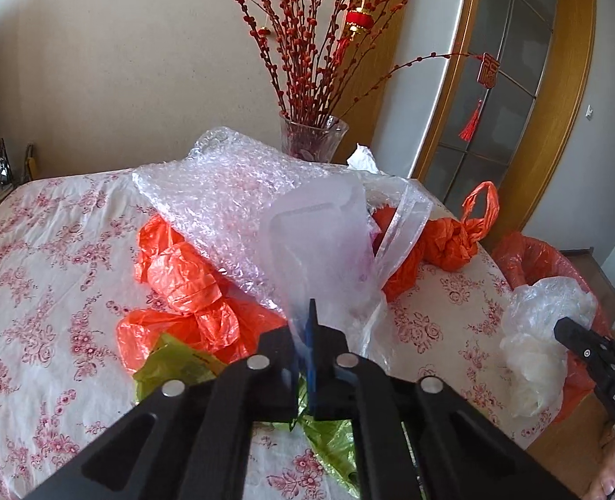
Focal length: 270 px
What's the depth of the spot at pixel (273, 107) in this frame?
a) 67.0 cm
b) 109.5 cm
a)
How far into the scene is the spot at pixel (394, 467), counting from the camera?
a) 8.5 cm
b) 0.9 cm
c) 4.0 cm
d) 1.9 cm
c)
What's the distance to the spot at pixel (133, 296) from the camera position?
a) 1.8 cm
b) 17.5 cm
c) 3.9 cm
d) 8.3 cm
b)
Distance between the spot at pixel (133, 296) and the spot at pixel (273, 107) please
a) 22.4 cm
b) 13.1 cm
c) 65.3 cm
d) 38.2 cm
c)
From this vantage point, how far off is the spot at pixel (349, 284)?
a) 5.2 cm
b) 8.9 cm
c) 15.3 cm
c)
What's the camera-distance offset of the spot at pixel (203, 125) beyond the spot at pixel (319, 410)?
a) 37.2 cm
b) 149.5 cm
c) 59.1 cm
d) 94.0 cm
c)
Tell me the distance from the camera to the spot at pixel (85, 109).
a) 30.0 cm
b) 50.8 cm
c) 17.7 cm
b)
